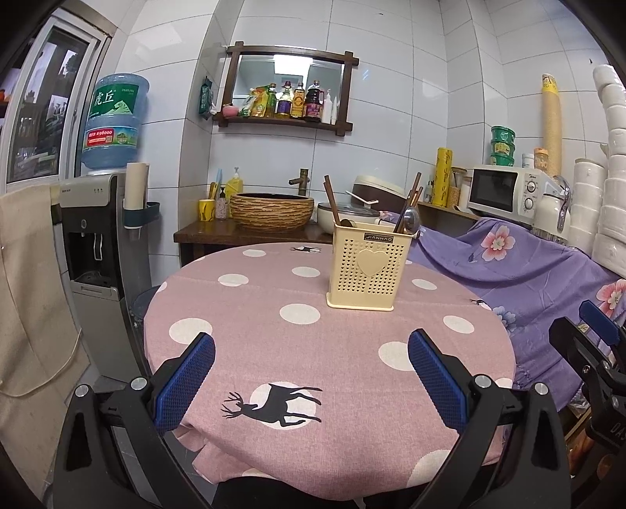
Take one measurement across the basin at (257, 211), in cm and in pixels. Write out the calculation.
Actual span ≈ 34.5 cm
Edge pixels: (230, 209), (311, 215)
Span in the image = sqrt((311 - 230)^2 + (215 - 209)^2) = 81 px
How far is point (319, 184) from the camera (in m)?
1.317
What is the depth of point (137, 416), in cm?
4.6
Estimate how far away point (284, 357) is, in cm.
30.3
